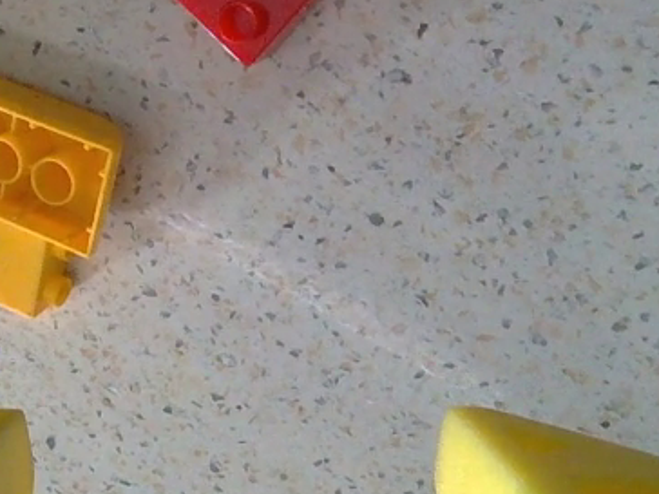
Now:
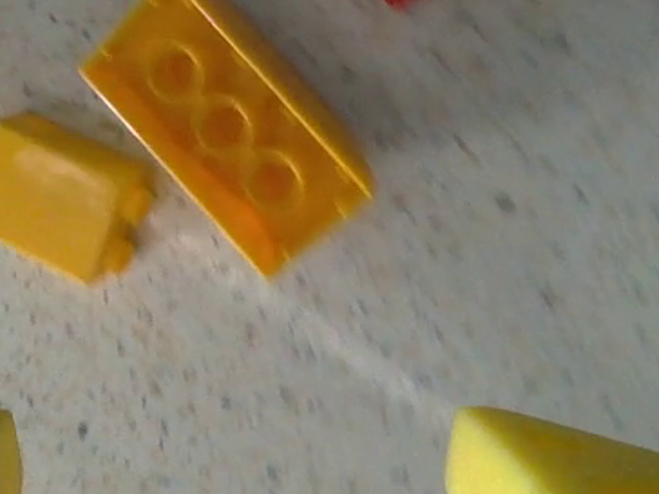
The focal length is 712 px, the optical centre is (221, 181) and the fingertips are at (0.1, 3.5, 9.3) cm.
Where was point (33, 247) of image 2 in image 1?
out of view
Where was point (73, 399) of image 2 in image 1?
[39, 415]
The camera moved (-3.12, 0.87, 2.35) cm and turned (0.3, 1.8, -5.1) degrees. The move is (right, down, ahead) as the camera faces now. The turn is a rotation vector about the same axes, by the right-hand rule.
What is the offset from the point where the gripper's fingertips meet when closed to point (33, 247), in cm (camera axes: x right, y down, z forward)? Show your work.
Match in image 1: out of view, so can't triangulate
Depth: about 18.3 cm
Right of the camera = (x - centre x) * depth / focal length = (33 - 221) * 18.3 / 712 = -4.8 cm
Down from the camera = (y - centre y) * depth / focal length = (247 - 181) * 18.3 / 712 = 1.7 cm
Offset = (right, down, depth) - fingertips = (-4.8, 1.7, 18.3) - (0.1, 3.5, 9.3) = (-4.9, -1.8, 9.0) cm
Between the fingers? no
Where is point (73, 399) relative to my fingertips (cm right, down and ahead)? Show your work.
Match in image 1: (39, 415)
Lens distortion: small
Without the rotation = (39, 415) rotated by (-0.3, -1.8, 5.1) degrees = (-6, 403)
Disparity in x = -6 - 73 = -79 px
Pixels from centre = -6 - 221 = -227 px
Depth = (focal length * move right - pixels from centre * move ahead) / disparity = (712 * (-3.12) - (-227) * 2.35) / (-79) = (-2221.44 - (-533.45)) / (-79) = -1687.99 / (-79) = 21.4 cm
Right of the camera = (x - centre x) * depth / focal length = (73 - 221) * 21.4 / 712 = -4.4 cm
Down from the camera = (y - centre y) * depth / focal length = (399 - 181) * 21.4 / 712 = 6.6 cm
Offset = (right, down, depth) - fingertips = (-4.4, 6.6, 21.4) - (0.1, 3.5, 9.3) = (-4.5, 3.1, 12.1) cm
Between the fingers? no
